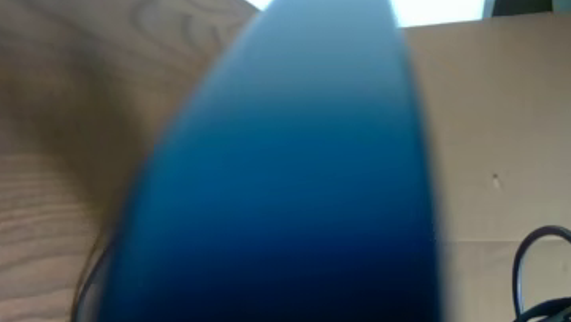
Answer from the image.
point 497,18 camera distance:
34.3 in
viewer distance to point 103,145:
18.6 in
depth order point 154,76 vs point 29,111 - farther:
Point 154,76
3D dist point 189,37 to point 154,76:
3.7 in
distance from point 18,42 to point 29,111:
2.0 in
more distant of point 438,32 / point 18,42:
Point 438,32
